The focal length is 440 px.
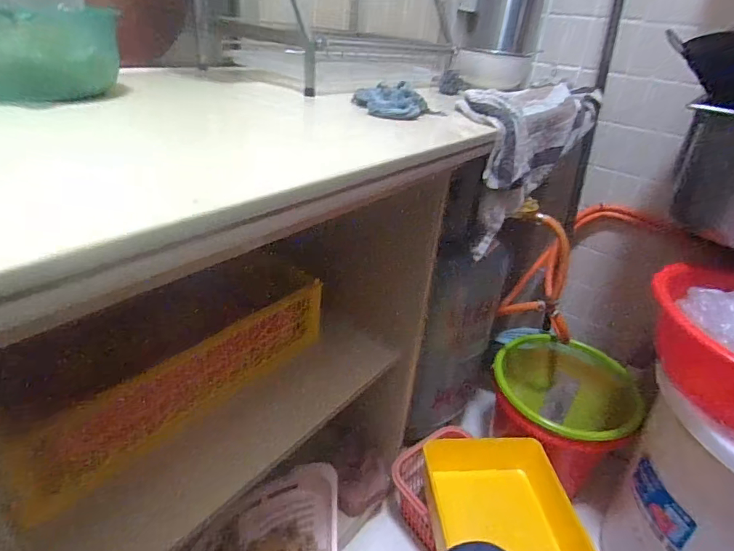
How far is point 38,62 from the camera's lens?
446mm

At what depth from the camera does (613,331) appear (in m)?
1.18

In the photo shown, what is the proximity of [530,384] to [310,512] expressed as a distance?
0.59 m

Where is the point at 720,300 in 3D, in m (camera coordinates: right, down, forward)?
(0.487, 0.035, 0.600)

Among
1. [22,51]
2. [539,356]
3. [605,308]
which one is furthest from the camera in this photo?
[605,308]

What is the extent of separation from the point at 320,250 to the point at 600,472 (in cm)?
74.6

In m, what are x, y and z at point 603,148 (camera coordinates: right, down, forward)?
(0.621, -0.333, 1.142)

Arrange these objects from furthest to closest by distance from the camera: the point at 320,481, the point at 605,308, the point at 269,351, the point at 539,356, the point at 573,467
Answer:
the point at 605,308 → the point at 539,356 → the point at 573,467 → the point at 320,481 → the point at 269,351

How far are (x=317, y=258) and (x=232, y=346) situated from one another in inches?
7.66

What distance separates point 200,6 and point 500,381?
0.93 meters

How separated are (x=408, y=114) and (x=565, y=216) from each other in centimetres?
64.6

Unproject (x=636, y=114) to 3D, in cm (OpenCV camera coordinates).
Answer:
(64.0, -38.2, 103.0)

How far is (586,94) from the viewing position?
92.6cm

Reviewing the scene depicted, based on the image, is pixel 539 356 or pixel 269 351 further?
pixel 539 356

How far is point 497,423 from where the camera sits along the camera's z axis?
1.07m

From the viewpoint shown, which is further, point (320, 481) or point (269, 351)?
point (320, 481)

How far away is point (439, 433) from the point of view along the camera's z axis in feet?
3.16

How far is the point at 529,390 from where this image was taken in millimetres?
1064

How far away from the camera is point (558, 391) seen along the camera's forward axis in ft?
3.39

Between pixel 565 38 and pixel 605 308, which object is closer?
pixel 565 38

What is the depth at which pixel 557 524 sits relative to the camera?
0.77 meters

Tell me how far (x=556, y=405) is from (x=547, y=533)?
1.075 feet

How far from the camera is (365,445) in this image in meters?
0.93
